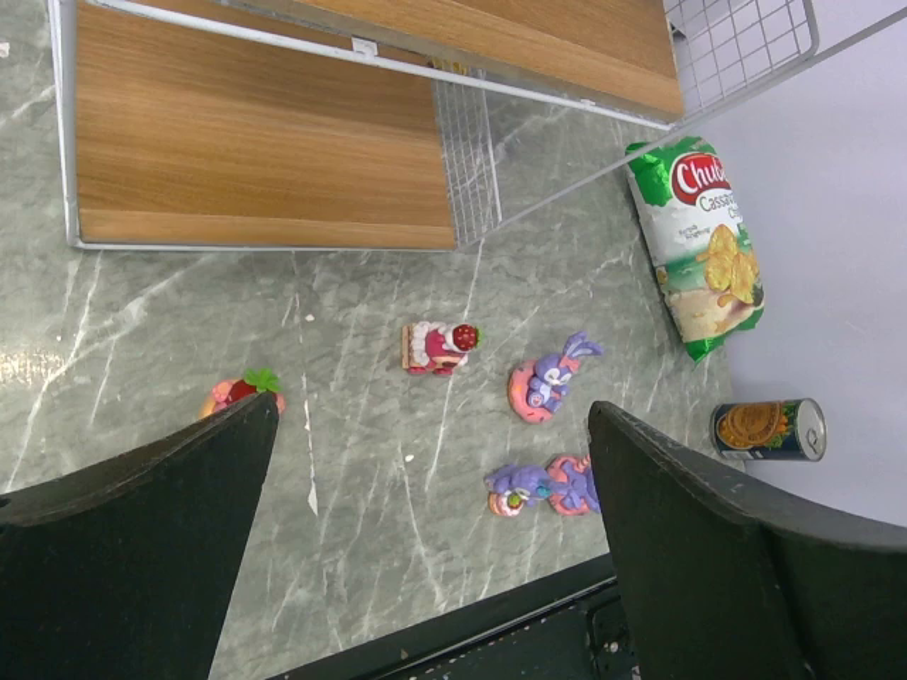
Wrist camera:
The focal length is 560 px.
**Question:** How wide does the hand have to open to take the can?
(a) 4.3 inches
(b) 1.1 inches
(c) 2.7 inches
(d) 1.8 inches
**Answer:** c

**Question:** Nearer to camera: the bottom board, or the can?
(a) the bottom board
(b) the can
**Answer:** a

